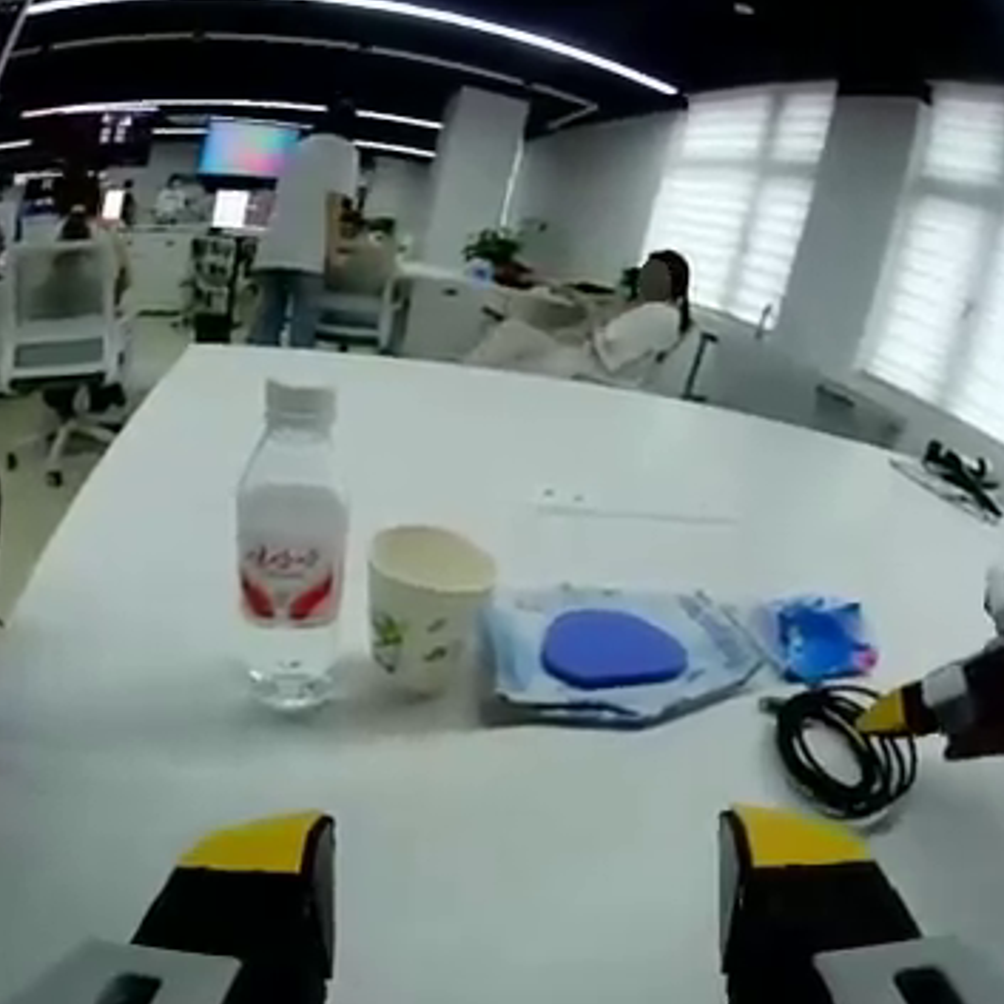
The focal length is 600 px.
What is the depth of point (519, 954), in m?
0.217
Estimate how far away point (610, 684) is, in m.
0.385
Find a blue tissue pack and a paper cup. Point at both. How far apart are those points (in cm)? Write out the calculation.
Blue tissue pack: pixel (584, 655), depth ≈ 39.5 cm
Paper cup: pixel (428, 573), depth ≈ 31.9 cm
Difference across the image ≈ 10.8 cm
Depth difference = 39.5 - 31.9 = 7.6 cm
Total distance = sqrt(difference across the image^2 + depth difference^2) = sqrt(10.8^2 + 7.6^2) = 13.2 cm
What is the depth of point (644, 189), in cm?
449.8
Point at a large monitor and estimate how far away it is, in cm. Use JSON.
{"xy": [237, 146], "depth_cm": 234.4}
